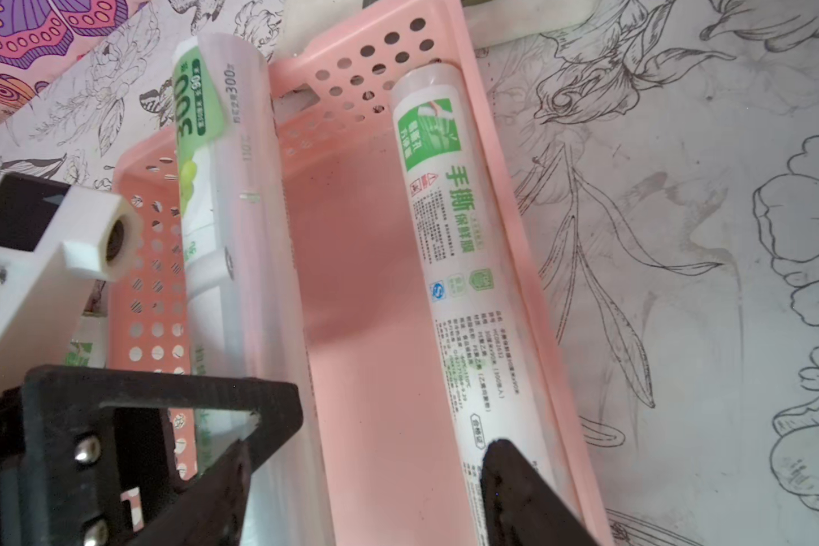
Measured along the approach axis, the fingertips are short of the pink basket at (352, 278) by 6.4 in.
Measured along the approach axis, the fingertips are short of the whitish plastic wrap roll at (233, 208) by 3.6 in.
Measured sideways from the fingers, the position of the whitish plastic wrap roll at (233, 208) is 2.3 in to the left.
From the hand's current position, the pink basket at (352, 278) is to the left.
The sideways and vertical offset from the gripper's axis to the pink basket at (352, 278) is 0.5 in to the left and 1.9 in down.
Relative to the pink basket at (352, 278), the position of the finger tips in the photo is lower.
